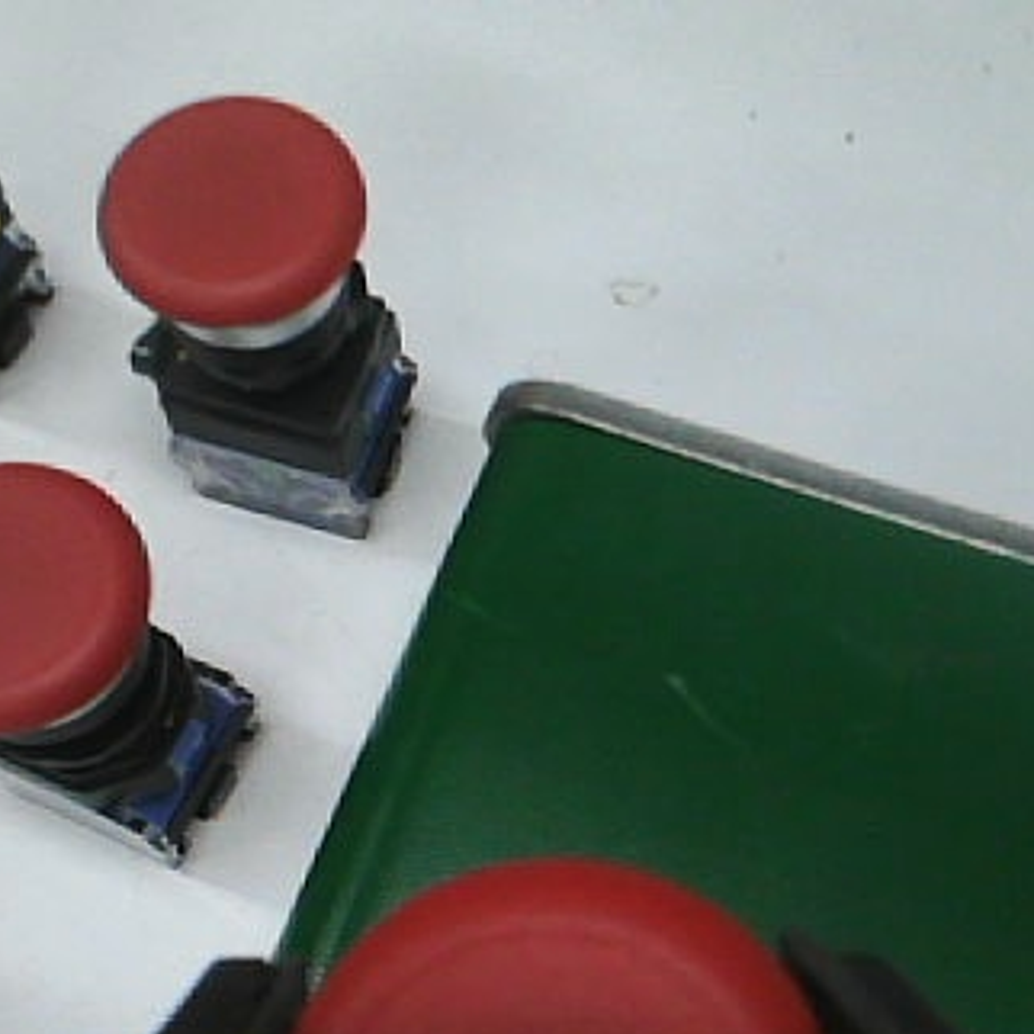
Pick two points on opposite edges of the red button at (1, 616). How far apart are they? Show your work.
True size ≈ 3.6 cm
Edge pixels: (1, 467), (1, 733)
Apparent size = 733 - 467 = 266 px
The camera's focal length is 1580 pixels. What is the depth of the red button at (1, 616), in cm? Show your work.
Distance from the camera = focal length · true size / apparent size = 1580 · 3.6 / 266 = 21.4 cm
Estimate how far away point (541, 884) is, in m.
0.11
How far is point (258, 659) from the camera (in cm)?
28.2
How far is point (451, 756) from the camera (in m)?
0.20
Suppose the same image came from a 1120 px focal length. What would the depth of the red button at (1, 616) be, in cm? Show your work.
Distance from the camera = focal length · true size / apparent size = 1120 · 3.6 / 266 = 15.2 cm
